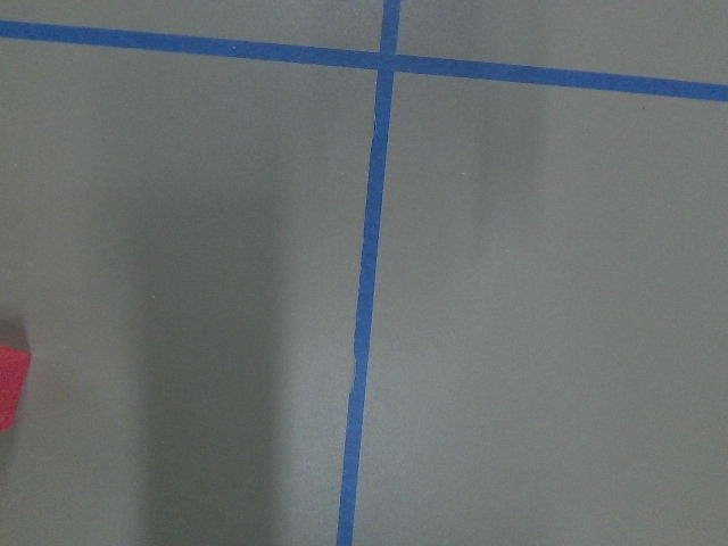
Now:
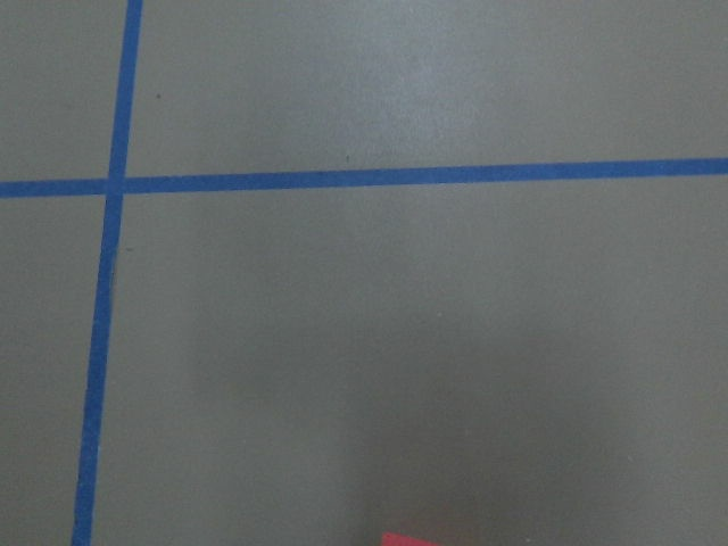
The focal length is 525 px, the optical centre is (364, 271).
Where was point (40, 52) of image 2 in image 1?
out of view
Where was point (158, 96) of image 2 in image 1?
out of view
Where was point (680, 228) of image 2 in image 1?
[242, 110]
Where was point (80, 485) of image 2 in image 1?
out of view
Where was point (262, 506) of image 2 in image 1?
out of view
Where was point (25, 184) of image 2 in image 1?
out of view
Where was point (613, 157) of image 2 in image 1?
[194, 34]
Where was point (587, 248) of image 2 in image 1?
[156, 119]
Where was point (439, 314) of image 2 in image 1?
[20, 164]
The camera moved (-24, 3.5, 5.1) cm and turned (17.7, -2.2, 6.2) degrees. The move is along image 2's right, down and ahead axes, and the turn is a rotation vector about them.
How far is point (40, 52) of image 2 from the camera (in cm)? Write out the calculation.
In image 1: out of view, so can't triangulate
Depth ~ 32.2 cm
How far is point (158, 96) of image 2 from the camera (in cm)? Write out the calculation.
In image 1: out of view, so can't triangulate
Depth ~ 31.3 cm
